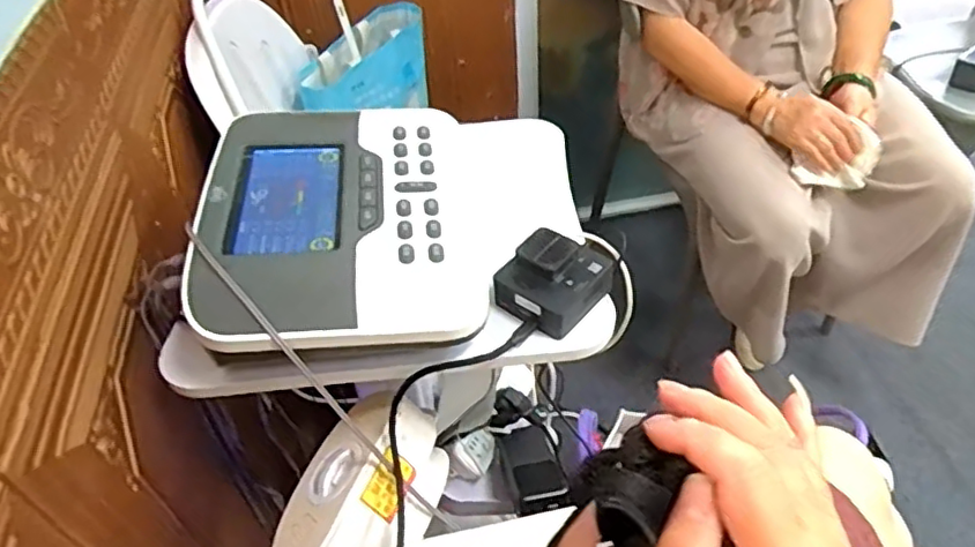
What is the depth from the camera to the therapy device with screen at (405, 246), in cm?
62.7
